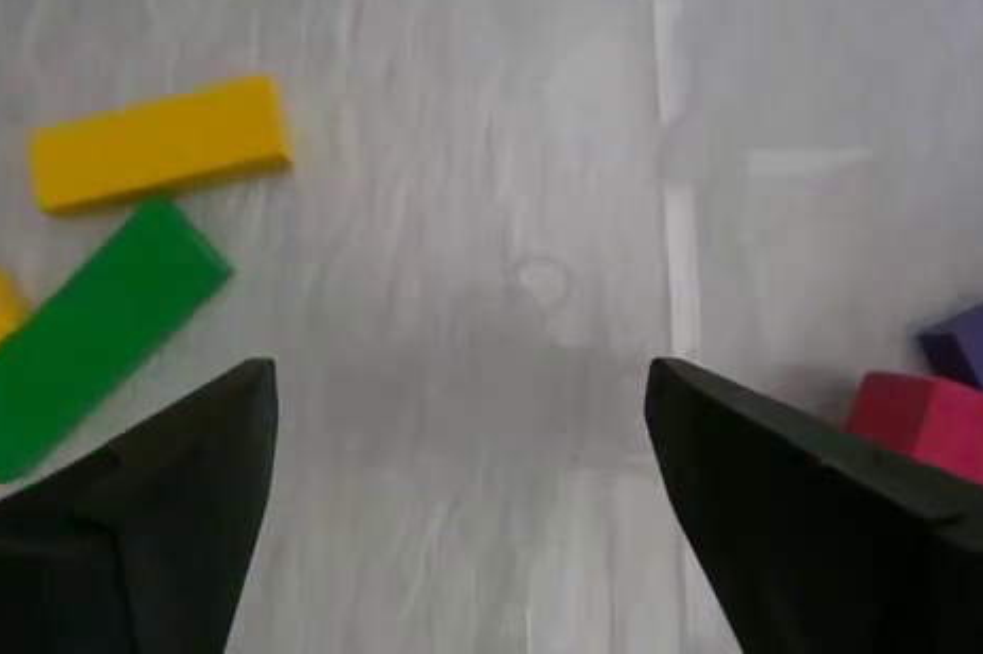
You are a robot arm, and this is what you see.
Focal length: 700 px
Question: To come in line with the gripper, should the green block at (153, 272) be moved right or left in this photo?
Answer: right

Question: For the red block at (933, 419) to end up at the green block at (153, 272), does it shift right or left?
Answer: left

Question: In the camera image, is the green block at (153, 272) up or down from the red block at (933, 419)?
Answer: up

